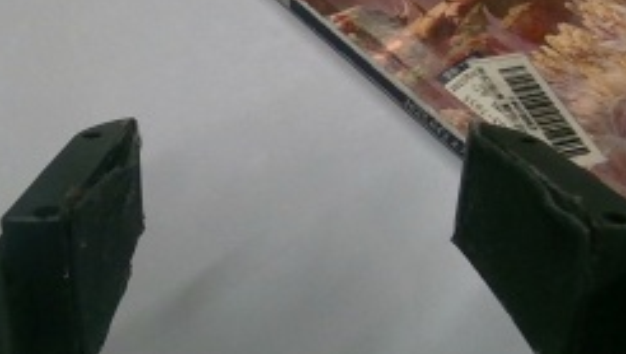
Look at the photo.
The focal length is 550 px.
farther of the spot at [115, 215] and the spot at [52, 120]: spot at [52, 120]
farther of the spot at [97, 283] and the spot at [24, 64]: spot at [24, 64]
measured depth of the spot at [505, 105] (cm): 15.5
measured depth of the spot at [273, 115] (cm): 14.9
depth reading for the spot at [265, 123] (cm): 14.7
the spot at [505, 105] ↔ the spot at [24, 64] distance (cm): 13.3
